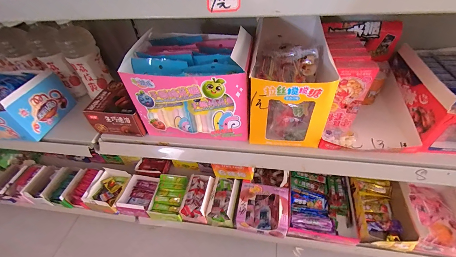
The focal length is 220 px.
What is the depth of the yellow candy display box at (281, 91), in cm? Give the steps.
Edge pixels: (294, 16), (294, 146)
Actual size ≈ 29.2 cm
Size in pixels = 146 − 16 = 130 px
Distance from the camera = focal length × actual size ÷ size in pixels = 220 × 29.2 ÷ 130 = 49.4 cm
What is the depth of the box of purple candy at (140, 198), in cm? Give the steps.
Edge pixels: (142, 175), (130, 215)
Actual size ≈ 13.9 cm
Size in pixels = √((142 − 130)² + (215 − 175)²) = 42 px
Distance from the camera = focal length × actual size ÷ size in pixels = 220 × 13.9 ÷ 42 = 72.8 cm
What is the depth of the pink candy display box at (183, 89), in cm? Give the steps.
Edge pixels: (118, 73), (247, 73)
Actual size ≈ 27.6 cm
Size in pixels = 247 − 118 = 129 px
Distance from the camera = focal length × actual size ÷ size in pixels = 220 × 27.6 ÷ 129 = 47.1 cm
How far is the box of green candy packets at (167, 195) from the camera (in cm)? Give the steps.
Edge pixels: (171, 174), (163, 220)
Actual size ≈ 14.5 cm
Size in pixels = √((171 − 163)² + (220 − 174)²) = 47 px
Distance from the camera = focal length × actual size ÷ size in pixels = 220 × 14.5 ÷ 47 = 67.9 cm
